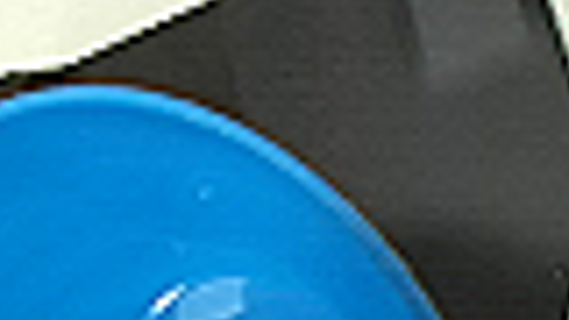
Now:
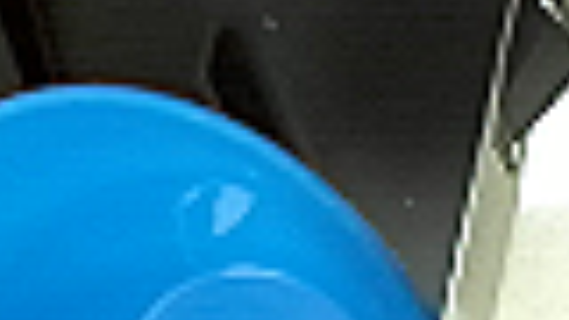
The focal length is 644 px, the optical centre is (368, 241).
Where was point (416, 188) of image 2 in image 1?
out of view
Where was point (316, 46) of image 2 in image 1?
hidden
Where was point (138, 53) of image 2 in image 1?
hidden
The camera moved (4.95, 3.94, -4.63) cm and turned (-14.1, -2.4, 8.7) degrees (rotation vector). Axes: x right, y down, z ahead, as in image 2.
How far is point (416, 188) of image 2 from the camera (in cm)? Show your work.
In image 1: out of view, so can't triangulate
Depth ≈ 43.8 cm
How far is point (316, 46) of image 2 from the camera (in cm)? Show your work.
In image 1: hidden, so can't triangulate
Depth ≈ 44.9 cm
